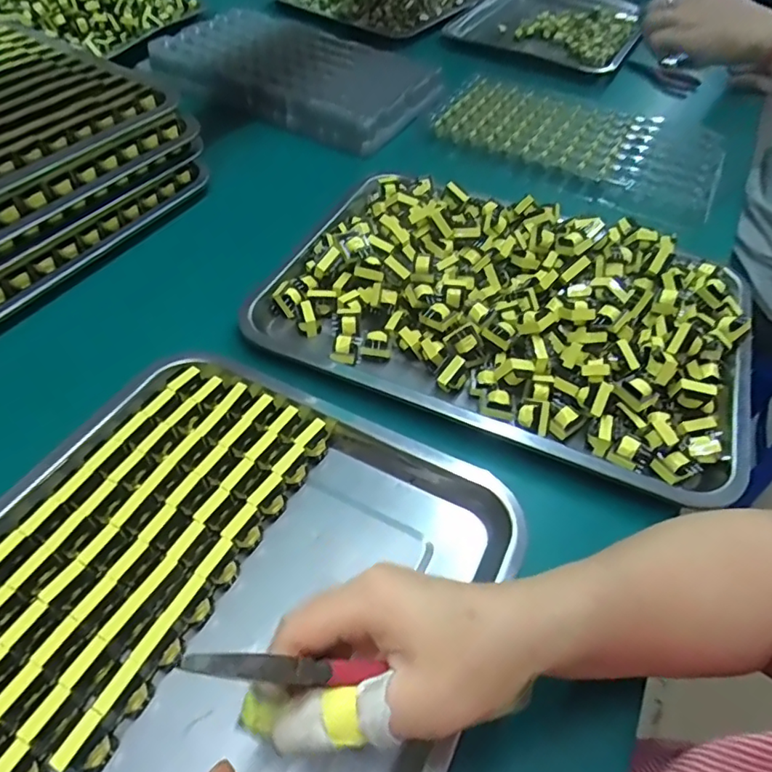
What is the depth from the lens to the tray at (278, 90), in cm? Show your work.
Edges: (157, 38), (412, 121)
Actual size across the line of sight: about 35.3 cm
Size in pixels = sqrt((412 - 157)^2 + (121 - 38)^2) = 268 px
Focal length: about 550 px
Depth = focal length * actual size / size in pixels = 550 * 35.3 / 268 = 72.4 cm
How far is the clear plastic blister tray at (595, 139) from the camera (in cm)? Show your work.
Edges: (431, 115), (719, 183)
Actual size across the line of sight: about 37.2 cm
Size in pixels = sqrt((719 - 431)^2 + (183 - 115)^2) = 296 px
Depth = focal length * actual size / size in pixels = 550 * 37.2 / 296 = 69.1 cm
